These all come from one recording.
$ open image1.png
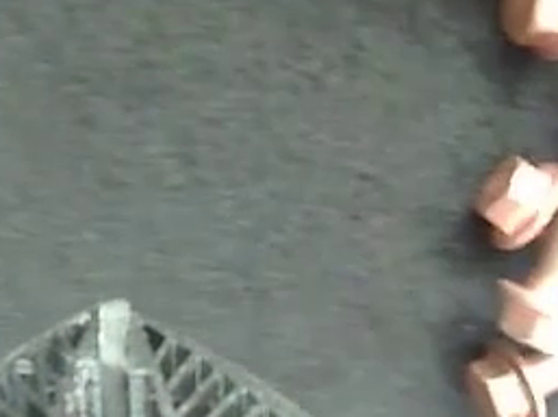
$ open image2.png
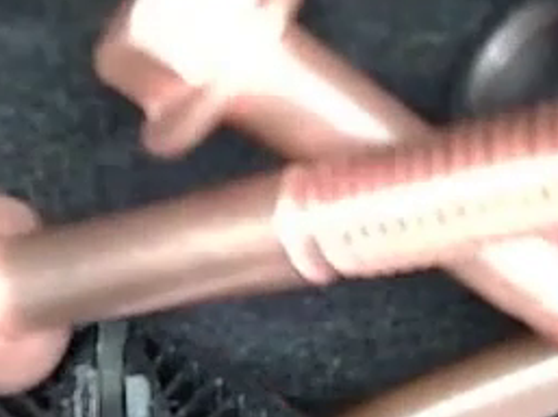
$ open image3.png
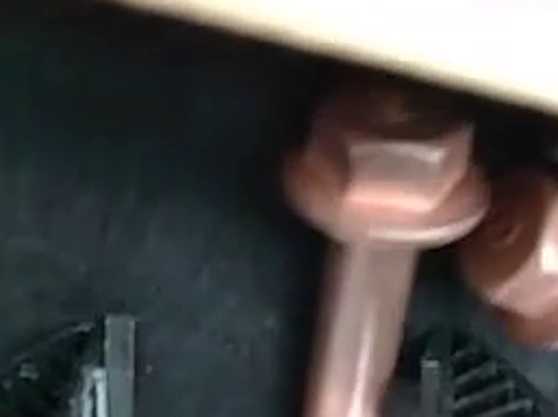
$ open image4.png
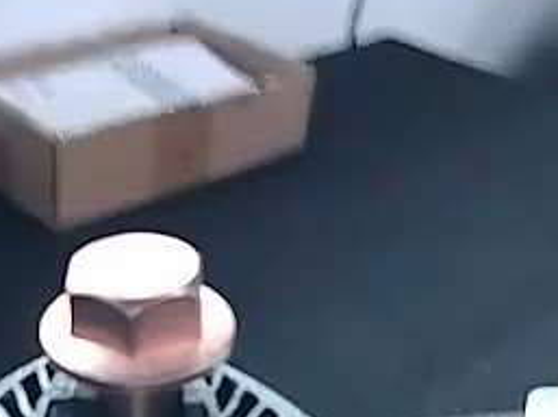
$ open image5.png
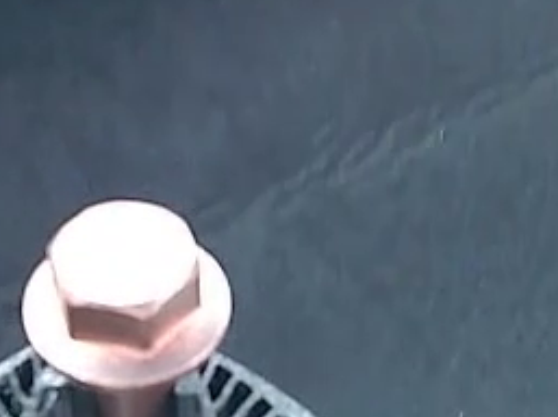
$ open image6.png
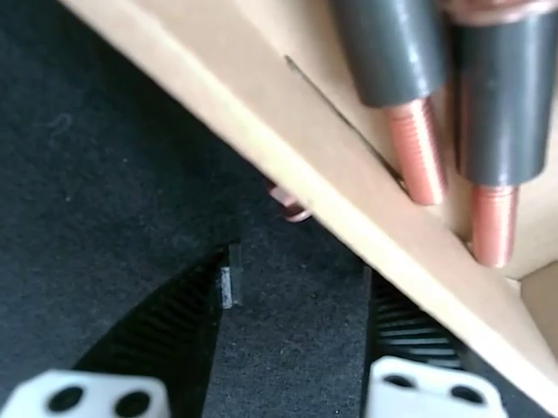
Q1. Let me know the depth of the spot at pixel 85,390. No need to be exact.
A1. The distance between the lens and the spot at pixel 85,390 is 0.07 m.

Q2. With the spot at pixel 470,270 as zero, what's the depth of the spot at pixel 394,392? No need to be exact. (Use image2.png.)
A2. The extra depth of the spot at pixel 394,392 over the spot at pixel 470,270 is 0.02 m.

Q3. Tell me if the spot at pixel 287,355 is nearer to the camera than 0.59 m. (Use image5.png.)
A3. yep

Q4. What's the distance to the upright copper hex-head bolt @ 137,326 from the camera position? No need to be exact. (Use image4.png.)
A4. The estimated depth of the upright copper hex-head bolt @ 137,326 from the camera is 0.10 m.

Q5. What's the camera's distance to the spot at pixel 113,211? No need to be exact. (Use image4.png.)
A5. The camera is separated from the spot at pixel 113,211 by 0.52 m.

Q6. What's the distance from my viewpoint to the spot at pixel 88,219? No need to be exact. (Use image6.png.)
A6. The distance from the camera to the spot at pixel 88,219 is 0.13 m.

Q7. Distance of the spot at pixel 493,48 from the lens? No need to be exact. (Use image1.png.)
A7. The z-distance from the camera to the spot at pixel 493,48 is 0.20 m.

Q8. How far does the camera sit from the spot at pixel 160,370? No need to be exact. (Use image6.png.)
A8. The picture puts the spot at pixel 160,370 at a depth of 0.08 m.

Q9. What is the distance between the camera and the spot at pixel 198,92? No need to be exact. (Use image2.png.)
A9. By my estimate, the spot at pixel 198,92 is 0.09 m from the camera.

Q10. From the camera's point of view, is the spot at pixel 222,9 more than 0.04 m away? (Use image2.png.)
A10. yep

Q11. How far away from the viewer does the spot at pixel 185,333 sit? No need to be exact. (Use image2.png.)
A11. From the lens, the spot at pixel 185,333 is about 0.12 m away.

